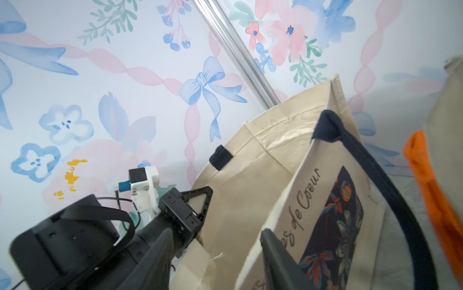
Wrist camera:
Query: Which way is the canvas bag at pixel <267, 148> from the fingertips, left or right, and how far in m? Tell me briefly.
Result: Something like 0.076 m to the right.
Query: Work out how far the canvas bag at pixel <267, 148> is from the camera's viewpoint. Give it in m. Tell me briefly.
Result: 0.280 m from the camera.
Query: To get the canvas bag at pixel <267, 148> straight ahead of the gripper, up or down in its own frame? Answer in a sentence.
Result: It's down.
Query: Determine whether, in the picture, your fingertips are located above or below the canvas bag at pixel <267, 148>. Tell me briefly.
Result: In the picture, the fingertips are below the canvas bag at pixel <267, 148>.
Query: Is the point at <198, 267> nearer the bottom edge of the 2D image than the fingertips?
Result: Yes.
